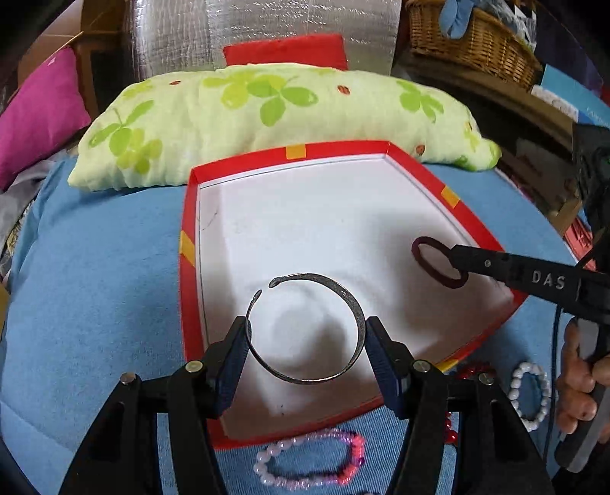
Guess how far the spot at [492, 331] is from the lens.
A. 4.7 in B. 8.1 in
A.
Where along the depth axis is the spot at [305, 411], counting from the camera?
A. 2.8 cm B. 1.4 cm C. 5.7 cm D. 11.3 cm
D.
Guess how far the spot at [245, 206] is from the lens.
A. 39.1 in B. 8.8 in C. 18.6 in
B.
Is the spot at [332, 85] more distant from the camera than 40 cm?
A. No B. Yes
A.
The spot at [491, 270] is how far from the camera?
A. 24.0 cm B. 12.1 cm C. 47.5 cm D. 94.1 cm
B.
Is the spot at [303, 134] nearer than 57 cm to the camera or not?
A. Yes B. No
A.
